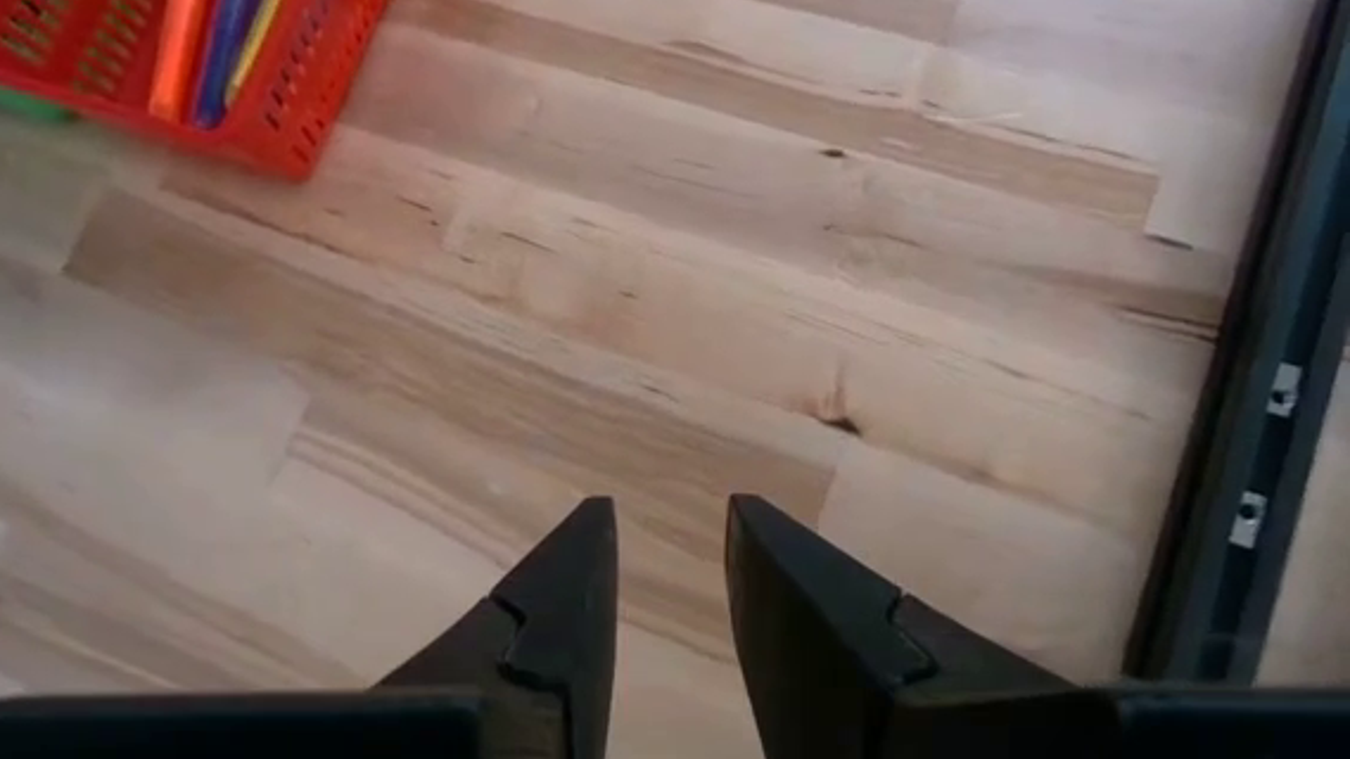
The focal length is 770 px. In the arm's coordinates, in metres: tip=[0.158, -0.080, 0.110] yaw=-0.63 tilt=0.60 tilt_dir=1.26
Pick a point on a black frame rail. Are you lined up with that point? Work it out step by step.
Black frame rail: at (1256, 444)
Where the gripper would land if lowered straight down: (731, 545)
Gap right in the picture ≈ 0.136 m
Gap up in the picture ≈ 0.025 m
Picture right, in the arm's axes = (cos(yaw), sin(yaw)) = (cos(-0.63), sin(-0.63)) = (0.808, -0.589)
Picture up, in the arm's axes = (-sin(yaw), cos(yaw)) = (0.589, 0.808)
Move = gap right · picture right + gap up · picture up = 0.136 · (0.808, -0.589) + 0.025 · (0.589, 0.808) = (0.125, -0.060) m
New position = tip + move = (0.158, -0.080) + (0.125, -0.060) = (0.283, -0.140) m
Length of the move = √(0.125² + (-0.060)²) = 0.139 m
Lined up (within 0.02 m)? 0.139 ≥ 0.02, so no
